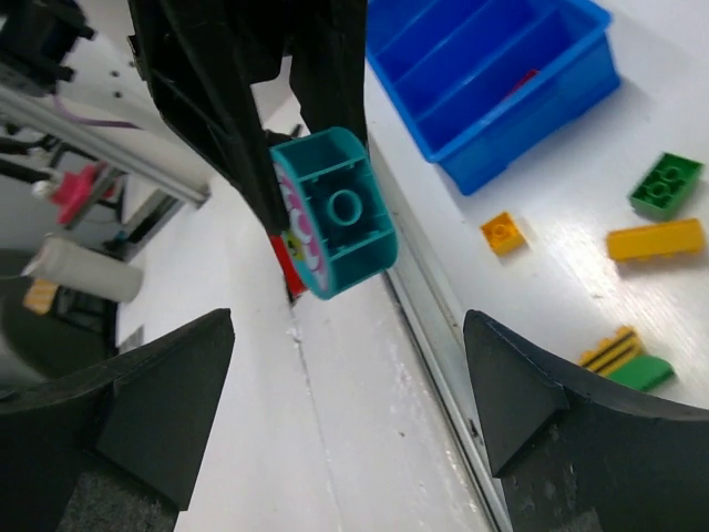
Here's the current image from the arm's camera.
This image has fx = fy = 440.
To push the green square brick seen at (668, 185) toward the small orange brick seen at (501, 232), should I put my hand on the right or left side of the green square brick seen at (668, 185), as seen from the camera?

Right.

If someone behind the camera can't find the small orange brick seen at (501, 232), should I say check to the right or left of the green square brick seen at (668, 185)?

Left.

